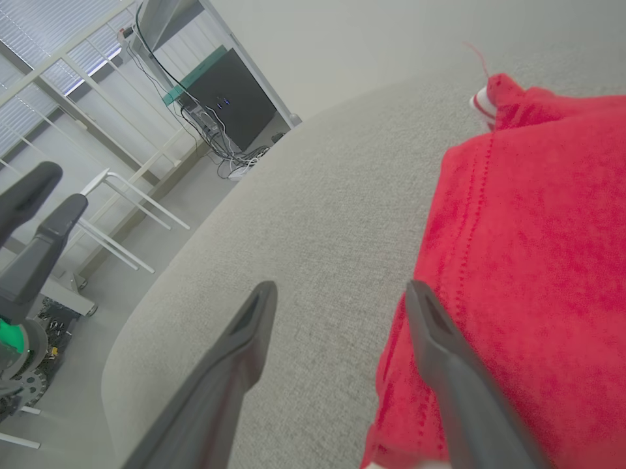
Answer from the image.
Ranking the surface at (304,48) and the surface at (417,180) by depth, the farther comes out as the surface at (304,48).
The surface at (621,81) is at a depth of 6.4 inches.
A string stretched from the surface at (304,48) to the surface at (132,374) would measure 31.8 inches.
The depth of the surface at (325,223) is 9.9 inches.
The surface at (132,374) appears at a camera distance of 12.5 inches.
